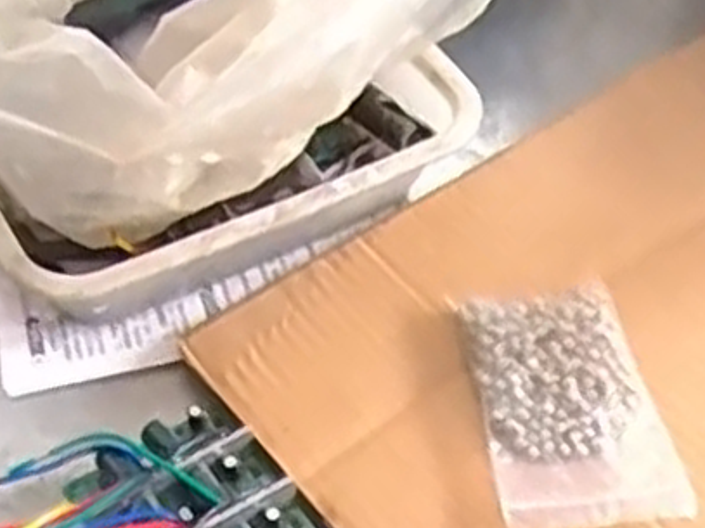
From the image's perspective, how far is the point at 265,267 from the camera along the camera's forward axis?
0.61 m

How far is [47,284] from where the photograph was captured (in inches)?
20.85

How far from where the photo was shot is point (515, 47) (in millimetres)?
802

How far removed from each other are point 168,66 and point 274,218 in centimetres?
8.3

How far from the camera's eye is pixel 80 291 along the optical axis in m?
0.53

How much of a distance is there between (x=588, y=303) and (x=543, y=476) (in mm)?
93

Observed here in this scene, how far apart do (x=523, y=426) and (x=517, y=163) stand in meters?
0.16

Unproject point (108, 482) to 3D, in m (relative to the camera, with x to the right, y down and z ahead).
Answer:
(-0.105, 0.094, 0.521)

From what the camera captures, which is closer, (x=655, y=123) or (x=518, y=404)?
(x=518, y=404)

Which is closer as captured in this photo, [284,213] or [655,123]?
[284,213]

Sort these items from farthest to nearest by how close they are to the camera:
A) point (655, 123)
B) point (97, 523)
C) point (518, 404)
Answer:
point (655, 123) > point (518, 404) > point (97, 523)

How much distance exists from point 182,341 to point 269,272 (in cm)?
6.8

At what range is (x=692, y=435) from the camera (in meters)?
0.55

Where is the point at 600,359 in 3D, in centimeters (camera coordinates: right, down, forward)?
(11.1, 4.3, 56.7)

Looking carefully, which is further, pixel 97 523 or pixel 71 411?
pixel 71 411

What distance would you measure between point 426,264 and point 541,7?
27.8cm

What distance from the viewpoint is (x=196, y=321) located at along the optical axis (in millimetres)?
589

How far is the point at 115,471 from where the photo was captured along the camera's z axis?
0.52 meters

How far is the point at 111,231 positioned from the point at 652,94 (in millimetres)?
290

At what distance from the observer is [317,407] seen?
536 mm

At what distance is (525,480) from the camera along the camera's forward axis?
20.77 inches

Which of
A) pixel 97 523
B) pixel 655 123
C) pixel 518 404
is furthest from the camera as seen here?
pixel 655 123

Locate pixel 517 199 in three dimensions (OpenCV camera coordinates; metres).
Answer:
(0.082, -0.032, 0.631)
